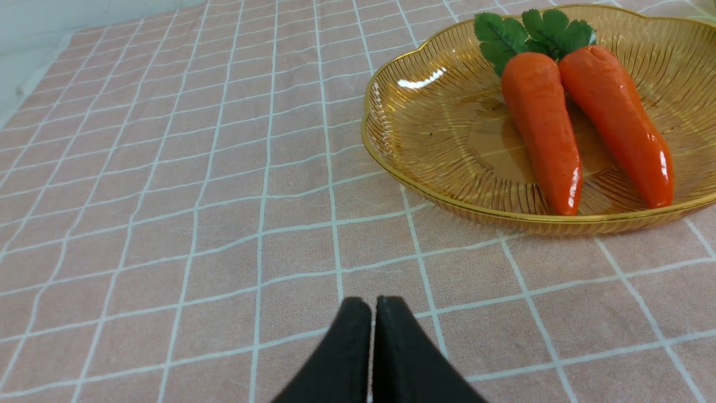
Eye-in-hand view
distance camera pixel (x=612, y=40)
Looking through the camera, pixel (x=612, y=40) is about 37.7 centimetres away.
please estimate depth for pixel (x=296, y=194)
Relative to the camera, pixel (x=296, y=194) sits at a depth of 35.3 centimetres.
distance camera pixel (x=535, y=186)
The distance between the lens and pixel (x=535, y=186) is 31.2 centimetres.
What is the range offset of pixel (x=579, y=117) behind pixel (x=660, y=333)?
Pixel (x=579, y=117) is more remote from the camera than pixel (x=660, y=333) by 11.4 centimetres.
